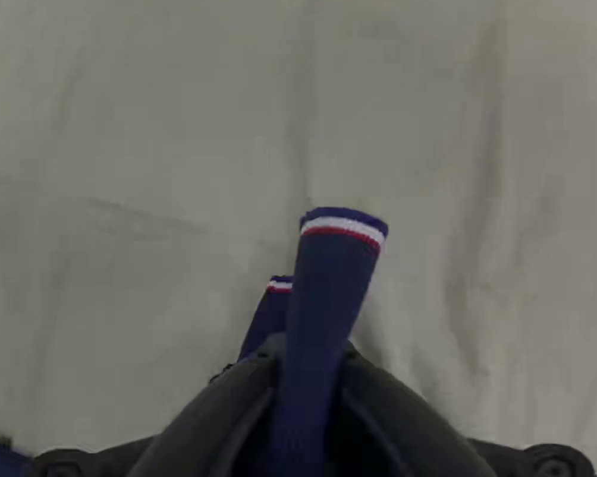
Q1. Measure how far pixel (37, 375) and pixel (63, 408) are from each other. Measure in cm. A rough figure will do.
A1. about 3 cm

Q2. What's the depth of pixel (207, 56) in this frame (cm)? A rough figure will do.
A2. about 21 cm

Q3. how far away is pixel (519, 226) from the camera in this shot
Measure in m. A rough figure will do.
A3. about 0.19 m

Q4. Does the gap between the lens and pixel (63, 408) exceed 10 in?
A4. no

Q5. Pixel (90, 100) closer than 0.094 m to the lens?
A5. no

